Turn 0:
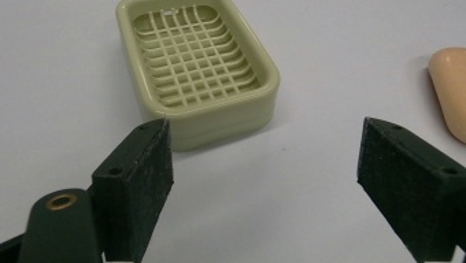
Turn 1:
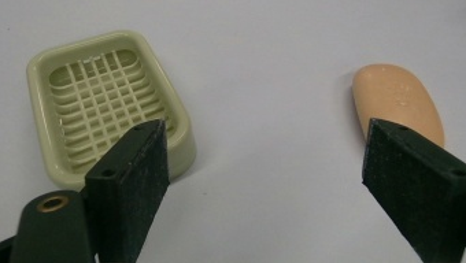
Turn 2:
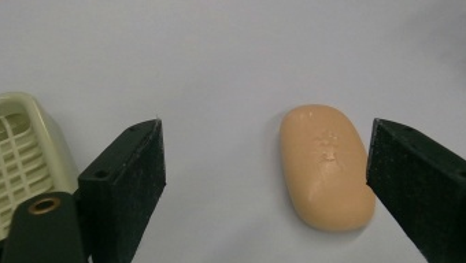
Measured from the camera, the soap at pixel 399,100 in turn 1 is 211 mm away.
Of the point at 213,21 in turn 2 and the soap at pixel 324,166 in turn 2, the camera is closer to the soap at pixel 324,166 in turn 2.
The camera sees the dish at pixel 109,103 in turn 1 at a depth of 211 mm.
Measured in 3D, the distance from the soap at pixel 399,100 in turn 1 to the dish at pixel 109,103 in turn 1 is 207 mm.
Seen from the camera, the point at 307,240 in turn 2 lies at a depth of 185 mm.
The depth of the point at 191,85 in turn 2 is 253 mm.
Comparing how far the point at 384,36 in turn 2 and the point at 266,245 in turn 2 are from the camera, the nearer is the point at 266,245 in turn 2.
